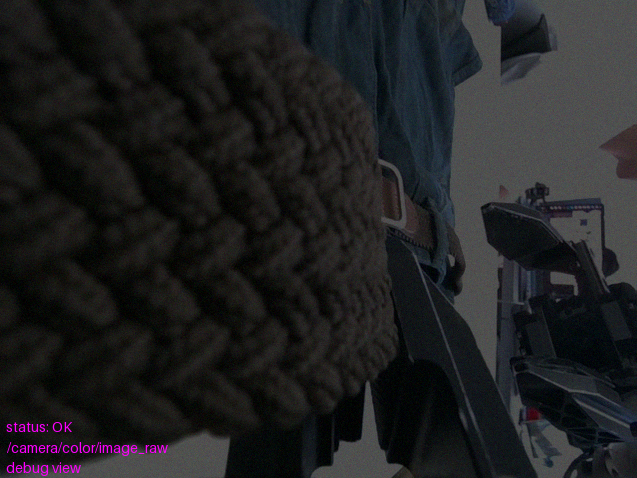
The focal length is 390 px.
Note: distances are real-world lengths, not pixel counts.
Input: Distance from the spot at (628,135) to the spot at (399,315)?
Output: 1.085 m
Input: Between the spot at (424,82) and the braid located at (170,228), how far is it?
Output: 0.397 m
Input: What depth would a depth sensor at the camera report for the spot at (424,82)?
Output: 0.388 m
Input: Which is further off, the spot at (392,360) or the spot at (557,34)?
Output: The spot at (557,34)
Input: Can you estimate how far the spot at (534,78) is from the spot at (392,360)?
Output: 0.948 m
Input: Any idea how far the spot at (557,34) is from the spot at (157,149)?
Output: 1.098 m
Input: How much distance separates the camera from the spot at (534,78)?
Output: 0.817 m
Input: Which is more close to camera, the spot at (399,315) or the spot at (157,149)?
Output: The spot at (157,149)
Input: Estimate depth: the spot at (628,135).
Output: 0.866 m
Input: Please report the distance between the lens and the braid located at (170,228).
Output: 0.043 m
